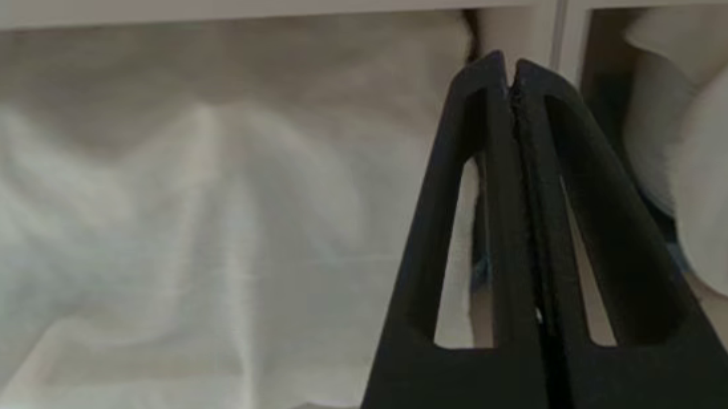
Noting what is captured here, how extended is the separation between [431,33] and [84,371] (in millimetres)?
422

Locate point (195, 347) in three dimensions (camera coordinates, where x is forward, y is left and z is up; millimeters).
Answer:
(778, 143, -121)

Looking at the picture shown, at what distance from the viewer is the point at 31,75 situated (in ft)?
2.416

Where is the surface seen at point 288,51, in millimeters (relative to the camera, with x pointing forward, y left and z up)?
(745, 63, 135)

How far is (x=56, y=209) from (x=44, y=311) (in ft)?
0.382

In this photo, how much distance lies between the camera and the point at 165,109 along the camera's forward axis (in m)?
0.710

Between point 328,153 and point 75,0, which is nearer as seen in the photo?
point 75,0

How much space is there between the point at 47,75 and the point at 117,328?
227mm

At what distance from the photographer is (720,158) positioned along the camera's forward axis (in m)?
0.709

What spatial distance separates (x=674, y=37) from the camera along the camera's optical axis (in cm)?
70.8

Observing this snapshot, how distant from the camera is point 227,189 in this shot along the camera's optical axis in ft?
2.360

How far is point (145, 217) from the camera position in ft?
2.418

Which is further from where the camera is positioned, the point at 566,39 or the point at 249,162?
the point at 249,162

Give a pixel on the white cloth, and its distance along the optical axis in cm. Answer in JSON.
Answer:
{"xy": [23, 259], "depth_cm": 77.3}

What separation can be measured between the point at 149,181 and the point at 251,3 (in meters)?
0.275

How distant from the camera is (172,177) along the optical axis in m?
0.720

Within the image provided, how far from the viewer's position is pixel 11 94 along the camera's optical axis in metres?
0.720
